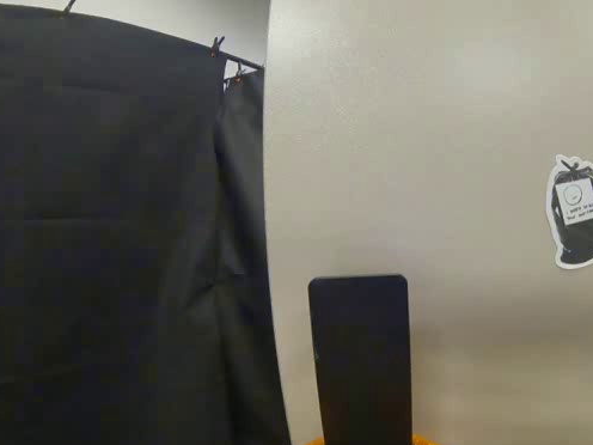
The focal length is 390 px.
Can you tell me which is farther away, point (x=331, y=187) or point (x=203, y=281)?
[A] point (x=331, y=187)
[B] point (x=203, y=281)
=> [B] point (x=203, y=281)
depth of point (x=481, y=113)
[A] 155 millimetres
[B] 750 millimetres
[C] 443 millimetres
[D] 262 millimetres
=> [A] 155 millimetres
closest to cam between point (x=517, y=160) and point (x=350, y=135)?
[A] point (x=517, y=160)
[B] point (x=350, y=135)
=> [A] point (x=517, y=160)
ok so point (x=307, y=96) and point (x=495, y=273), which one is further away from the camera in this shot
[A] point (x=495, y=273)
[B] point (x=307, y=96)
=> [B] point (x=307, y=96)
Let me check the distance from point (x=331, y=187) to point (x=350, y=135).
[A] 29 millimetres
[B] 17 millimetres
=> [A] 29 millimetres
